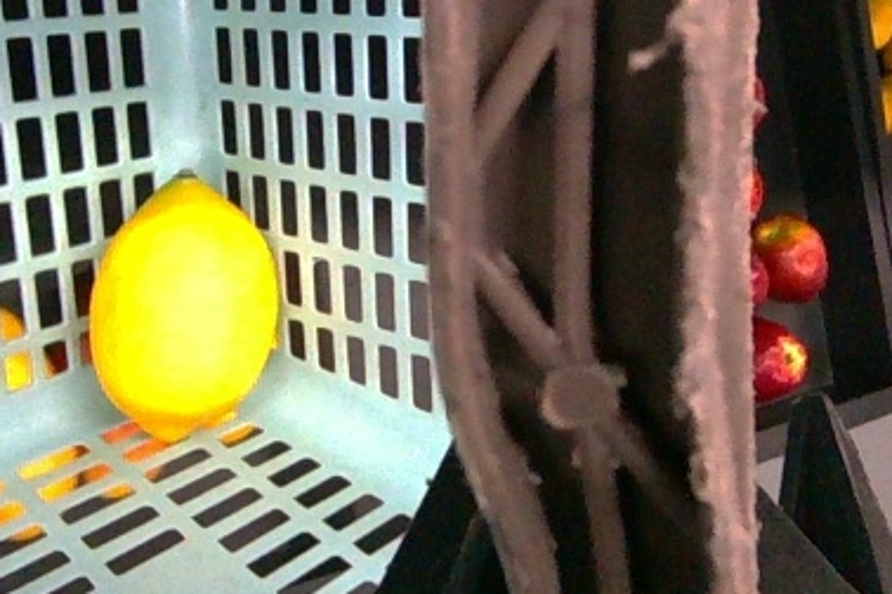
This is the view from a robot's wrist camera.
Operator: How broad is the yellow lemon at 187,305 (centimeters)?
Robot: The real-world width of the yellow lemon at 187,305 is close to 7.1 cm.
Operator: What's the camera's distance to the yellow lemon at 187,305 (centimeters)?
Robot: The yellow lemon at 187,305 lies at roughly 32.1 cm from the camera.
